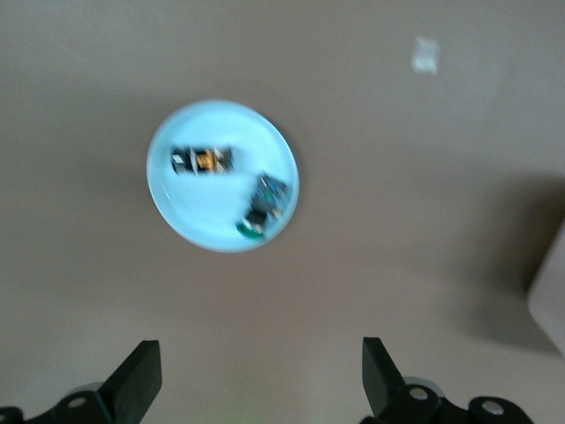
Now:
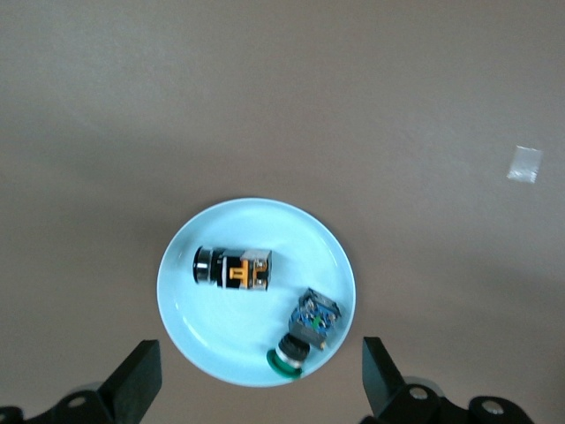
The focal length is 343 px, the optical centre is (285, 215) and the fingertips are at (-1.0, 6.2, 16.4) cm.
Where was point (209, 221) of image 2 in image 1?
[180, 125]
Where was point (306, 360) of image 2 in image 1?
[268, 228]
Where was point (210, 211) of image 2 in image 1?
[179, 118]
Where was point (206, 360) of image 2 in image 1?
[192, 234]
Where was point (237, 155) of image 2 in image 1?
[195, 68]
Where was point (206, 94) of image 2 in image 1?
[163, 20]
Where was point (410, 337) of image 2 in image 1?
[346, 207]
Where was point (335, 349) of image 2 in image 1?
[287, 218]
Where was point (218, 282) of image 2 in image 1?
[192, 172]
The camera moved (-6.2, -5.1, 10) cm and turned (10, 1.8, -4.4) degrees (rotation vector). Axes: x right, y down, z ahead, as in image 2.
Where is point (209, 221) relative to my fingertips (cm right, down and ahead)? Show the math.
In image 1: (180, 125)
Lens distortion: small
With the camera's turn undone = (180, 125) rotated by (-10, -1.8, 4.4) degrees = (176, 178)
Disparity in y = 178 − 221 = -43 px
Pixels from centre = 178 − 215 = -37 px
Depth = (focal length × move down − pixels from centre × move ahead) / disparity = (343 × (-5.1) − (-37) × 10) / (-43) = (-1749.3 − (-370)) / (-43) = -1379.3 / (-43) = 32.1 cm
Right of the camera = (x − centre x) × depth / focal length = (209 − 285) × 32.1 / 343 = -7.1 cm
Down from the camera = (y − centre y) × depth / focal length = (221 − 215) × 32.1 / 343 = 0.6 cm
From the fingertips = (right, down, depth) − fingertips = (-7.1, 0.6, 32.1) − (-1.0, 6.2, 16.4) = (-6.1, -5.6, 15.7) cm
Between the fingers? no
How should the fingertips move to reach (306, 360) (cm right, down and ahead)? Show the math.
In image 1: (268, 228)
Lens distortion: small
With the camera's turn undone = (268, 228) rotated by (-10, -1.8, 4.4) degrees = (253, 287)
Disparity in y = 287 − 360 = -73 px
Pixels from centre = 287 − 215 = 72 px
Depth = (focal length × move down − pixels from centre × move ahead) / disparity = (343 × (-5.1) − 72 × 10) / (-73) = (-1749.3 − 720) / (-73) = -2469.3 / (-73) = 33.8 cm
Right of the camera = (x − centre x) × depth / focal length = (306 − 285) × 33.8 / 343 = 2.1 cm
Down from the camera = (y − centre y) × depth / focal length = (360 − 215) × 33.8 / 343 = 14.3 cm
From the fingertips = (right, down, depth) − fingertips = (2.1, 14.3, 33.8) − (-1.0, 6.2, 16.4) = (3.1, 8.1, 17.4) cm
Between the fingers? no
